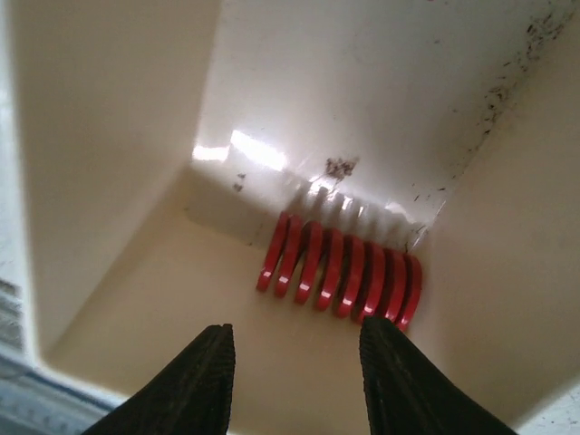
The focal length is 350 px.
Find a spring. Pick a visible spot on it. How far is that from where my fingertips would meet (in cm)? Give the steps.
Where the fingertips would meet: at (290, 337), depth ≈ 9.6 cm
Spring: at (361, 278), depth ≈ 11.6 cm
Ahead = object depth - fingertip depth = 11.6 - 9.6 = 2.0 cm
Right of the fingertips ≈ 2.3 cm
Down from the fingertips ≈ -1.2 cm
Distance = √(ahead² + right² + down²) = √(2.0² + 2.3² + (-1.2)²) = 3.3 cm
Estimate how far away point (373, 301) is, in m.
0.12
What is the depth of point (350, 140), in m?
0.12
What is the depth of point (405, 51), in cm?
10.1
